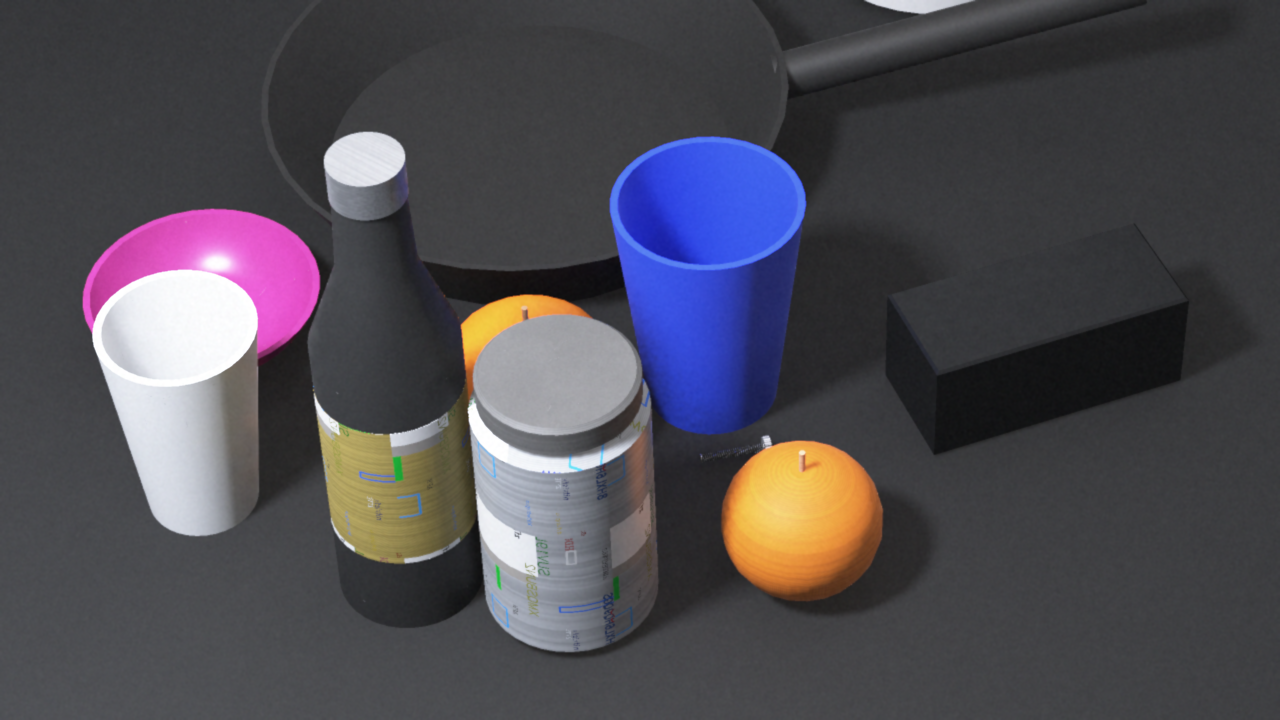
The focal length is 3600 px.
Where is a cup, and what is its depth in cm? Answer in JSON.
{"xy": [193, 417], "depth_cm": 145.1}
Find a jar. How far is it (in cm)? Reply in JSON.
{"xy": [564, 482], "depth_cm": 138.2}
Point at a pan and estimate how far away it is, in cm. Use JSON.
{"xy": [566, 109], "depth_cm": 168.9}
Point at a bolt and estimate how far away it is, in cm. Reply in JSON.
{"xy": [737, 451], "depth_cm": 152.8}
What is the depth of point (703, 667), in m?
1.453
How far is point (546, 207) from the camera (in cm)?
164.2
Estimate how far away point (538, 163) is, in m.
1.663
